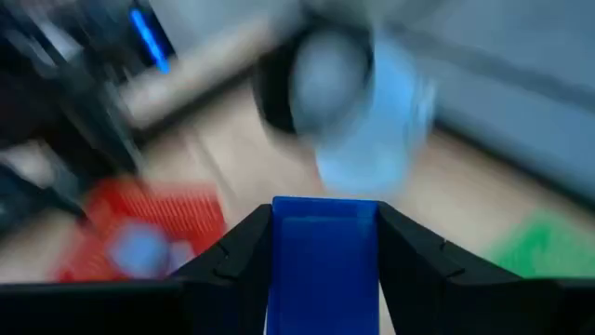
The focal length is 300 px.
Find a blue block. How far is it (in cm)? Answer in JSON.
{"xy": [323, 297], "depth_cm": 8.8}
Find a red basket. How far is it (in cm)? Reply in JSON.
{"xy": [180, 208], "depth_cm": 33.8}
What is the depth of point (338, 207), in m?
0.09
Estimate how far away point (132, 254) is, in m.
0.31
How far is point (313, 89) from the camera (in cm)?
23.8
